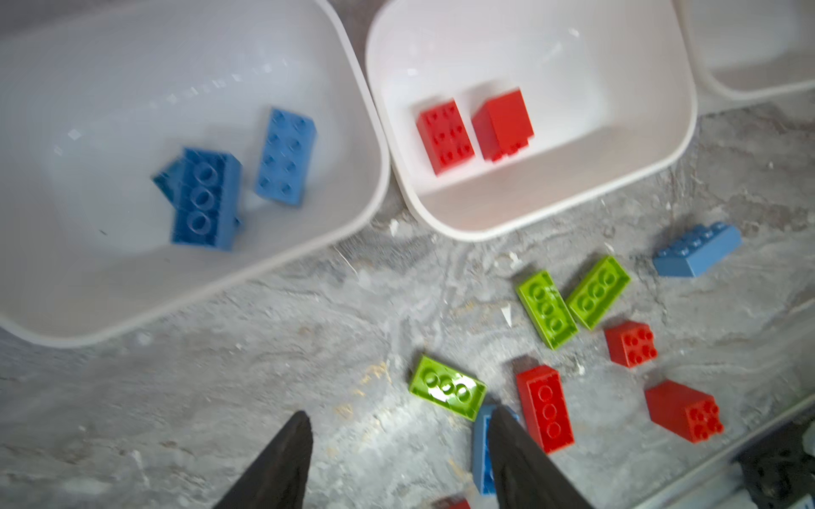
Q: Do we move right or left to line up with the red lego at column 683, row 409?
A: right
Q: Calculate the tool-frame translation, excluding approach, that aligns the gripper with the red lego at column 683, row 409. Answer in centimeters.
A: right by 25.4, down by 13.8
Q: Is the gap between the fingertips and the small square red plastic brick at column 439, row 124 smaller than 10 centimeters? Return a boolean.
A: false
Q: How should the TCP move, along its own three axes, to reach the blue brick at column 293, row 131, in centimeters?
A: left by 8.1, up by 7.2, forward by 17.2
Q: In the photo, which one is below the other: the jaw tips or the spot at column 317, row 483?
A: the spot at column 317, row 483
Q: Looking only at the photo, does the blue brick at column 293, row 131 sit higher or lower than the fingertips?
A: higher
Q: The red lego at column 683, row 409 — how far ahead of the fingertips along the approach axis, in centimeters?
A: 10.8
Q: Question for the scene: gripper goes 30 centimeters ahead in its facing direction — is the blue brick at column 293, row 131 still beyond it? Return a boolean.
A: false
